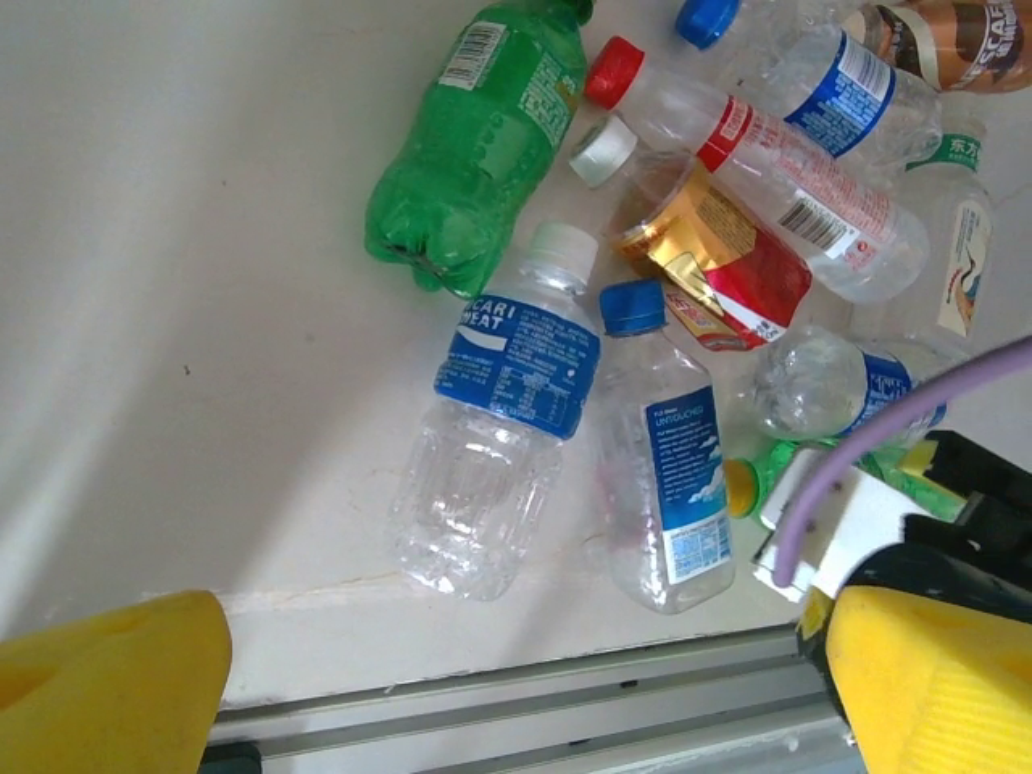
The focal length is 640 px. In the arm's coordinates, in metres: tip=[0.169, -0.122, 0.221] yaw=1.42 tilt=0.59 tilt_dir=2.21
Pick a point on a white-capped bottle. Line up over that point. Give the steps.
White-capped bottle: at (518, 371)
Spot straight below the gripper: (328, 447)
Offset right in the picture: about 0.066 m
Offset up in the picture: about 0.033 m
Picture right, in the arm's axes = (cos(yaw), sin(yaw)) = (cos(1.42), sin(1.42)) = (0.150, 0.989)
Picture up, in the arm's axes = (-sin(yaw), cos(yaw)) = (-0.989, 0.150)
Move = offset right * picture right + offset up * picture up = 0.066 * (0.150, 0.989) + 0.033 * (-0.989, 0.150) = (-0.023, 0.070) m
Target = tip + move = (0.169, -0.122) + (-0.023, 0.070) = (0.146, -0.052) m
Distance to move = sqrt((-0.023)^2 + 0.070^2) = 0.074 m
Lined up before moving (within 0.02 m)? 0.074 >= 0.02, so no
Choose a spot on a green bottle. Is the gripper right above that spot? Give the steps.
Green bottle: at (500, 104)
Spot straight below the gripper: (328, 447)
Offset right in the picture: about 0.059 m
Offset up in the picture: about 0.136 m
Picture right, in the arm's axes = (cos(yaw), sin(yaw)) = (cos(1.42), sin(1.42)) = (0.150, 0.989)
Picture up, in the arm's axes = (-sin(yaw), cos(yaw)) = (-0.989, 0.150)
Move = offset right * picture right + offset up * picture up = 0.059 * (0.150, 0.989) + 0.136 * (-0.989, 0.150) = (-0.126, 0.079) m
Target = tip + move = (0.169, -0.122) + (-0.126, 0.079) = (0.043, -0.043) m
Distance to move = sqrt((-0.126)^2 + 0.079^2) = 0.149 m
Lined up (within 0.02 m)? 0.149 >= 0.02, so no
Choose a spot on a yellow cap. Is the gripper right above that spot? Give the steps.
Yellow cap: at (744, 484)
Spot straight below the gripper: (328, 447)
Offset right in the picture: about 0.207 m
Offset up in the picture: about -0.029 m
Picture right, in the arm's axes = (cos(yaw), sin(yaw)) = (cos(1.42), sin(1.42)) = (0.150, 0.989)
Picture up, in the arm's axes = (-sin(yaw), cos(yaw)) = (-0.989, 0.150)
Move = offset right * picture right + offset up * picture up = 0.207 * (0.150, 0.989) + (-0.029) * (-0.989, 0.150) = (0.060, 0.200) m
Target = tip + move = (0.169, -0.122) + (0.060, 0.200) = (0.229, 0.078) m
Distance to move = sqrt(0.060^2 + 0.200^2) = 0.209 m
Lined up (within 0.02 m)? 0.209 >= 0.02, so no
